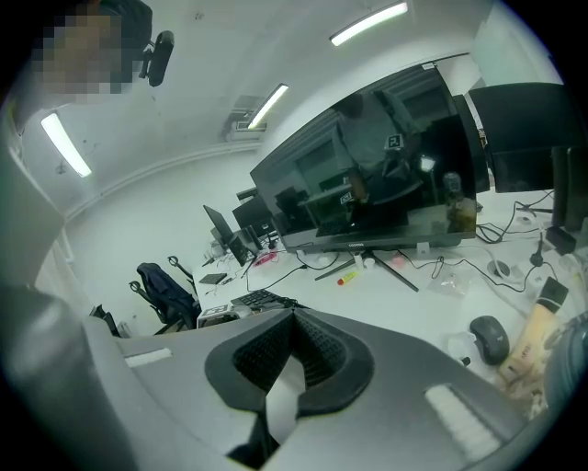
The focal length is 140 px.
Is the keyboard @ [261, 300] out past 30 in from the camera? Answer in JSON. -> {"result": false}
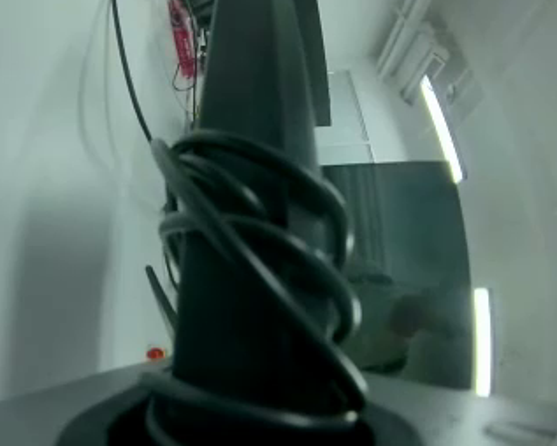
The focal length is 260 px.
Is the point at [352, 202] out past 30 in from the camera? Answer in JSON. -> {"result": false}
